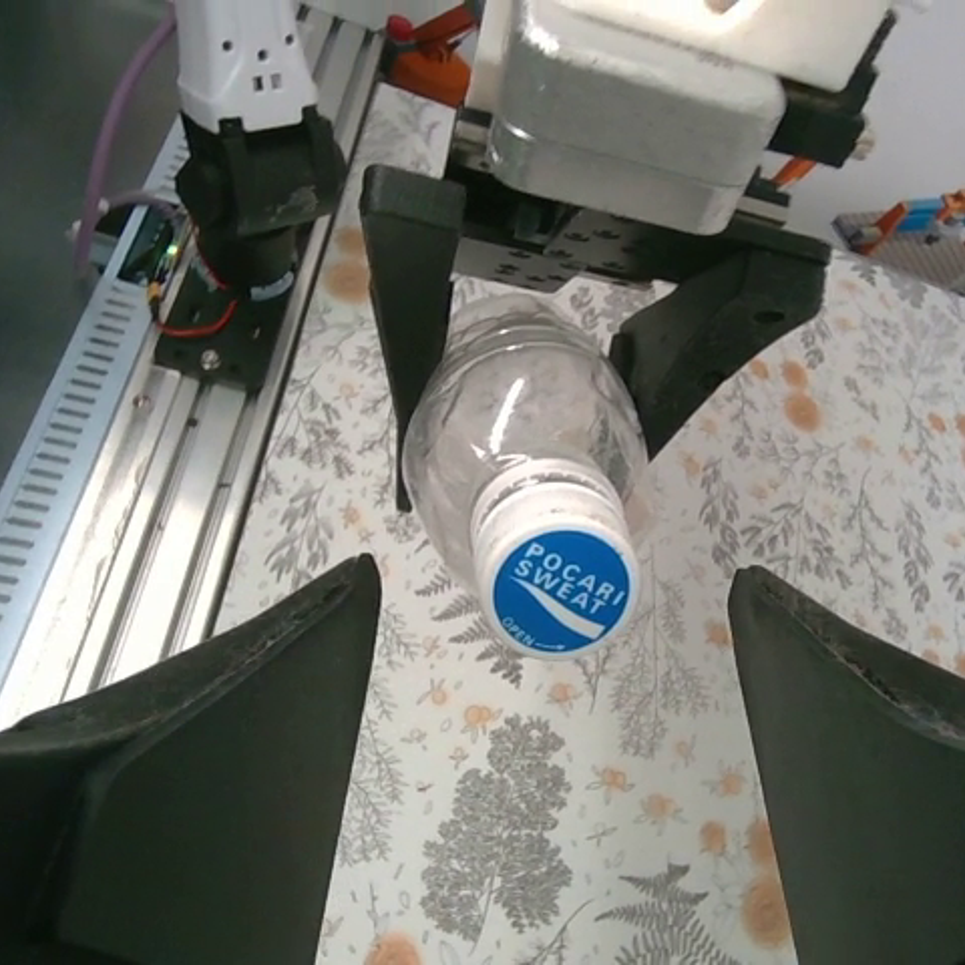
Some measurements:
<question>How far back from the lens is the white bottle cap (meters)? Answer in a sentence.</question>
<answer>I'd say 0.136 m.</answer>
